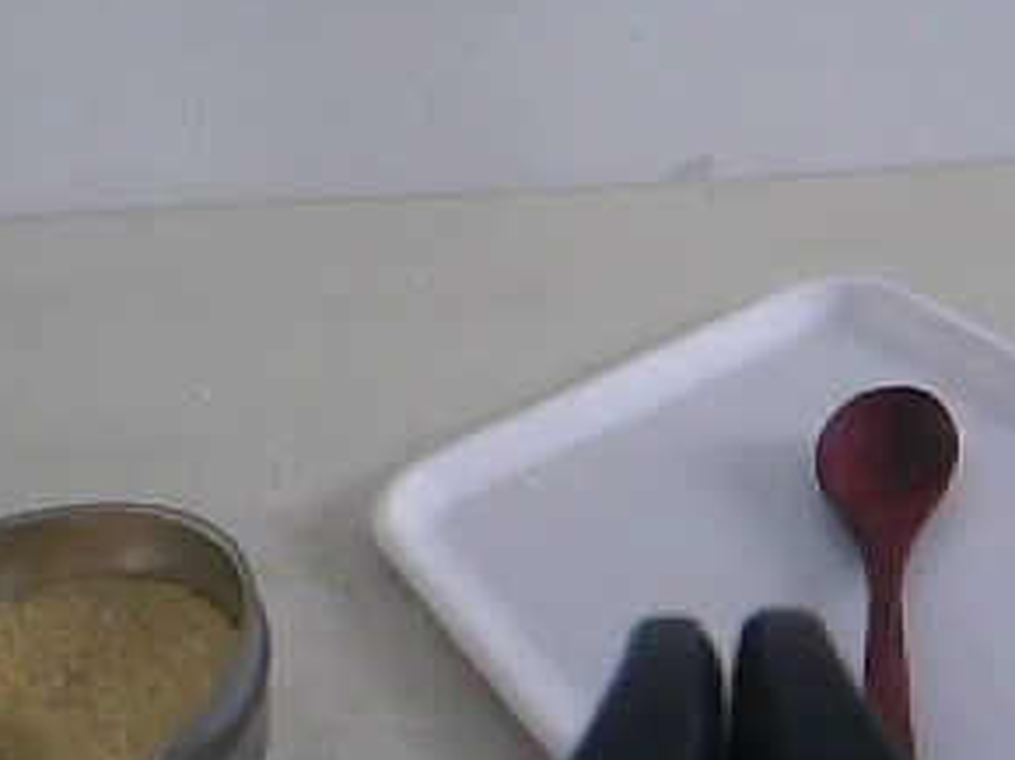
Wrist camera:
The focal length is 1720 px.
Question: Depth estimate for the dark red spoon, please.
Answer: 19.5 inches

